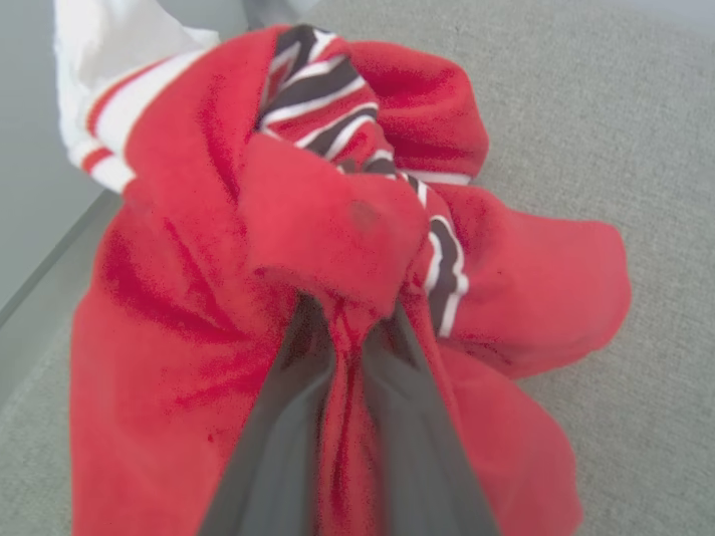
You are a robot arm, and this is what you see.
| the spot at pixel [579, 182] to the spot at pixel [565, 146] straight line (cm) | 2.2 |
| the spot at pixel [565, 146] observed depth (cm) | 24.2 |
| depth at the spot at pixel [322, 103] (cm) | 12.9 |
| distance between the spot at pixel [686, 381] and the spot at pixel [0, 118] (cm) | 50.4 |
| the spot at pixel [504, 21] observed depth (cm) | 29.0 |
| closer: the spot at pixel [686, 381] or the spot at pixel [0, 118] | spot at pixel [686, 381] |
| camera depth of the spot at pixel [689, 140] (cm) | 24.3 |
